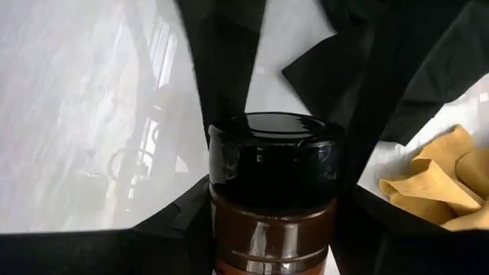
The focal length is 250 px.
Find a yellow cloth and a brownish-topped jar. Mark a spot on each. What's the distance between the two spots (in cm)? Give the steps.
Yellow cloth: at (429, 193), depth ≈ 20.4 cm
Brownish-topped jar: at (276, 149), depth ≈ 6.7 cm
Difference in the image plane ≈ 14.8 cm
Depth difference = 20.4 − 6.7 = 13.7 cm
Straight-line distance = √(difference in the image plane² + depth difference²) = √(14.8² + 13.7²) = 20.2 cm
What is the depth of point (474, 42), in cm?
24.0
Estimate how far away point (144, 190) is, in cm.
18.6
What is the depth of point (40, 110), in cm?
17.9
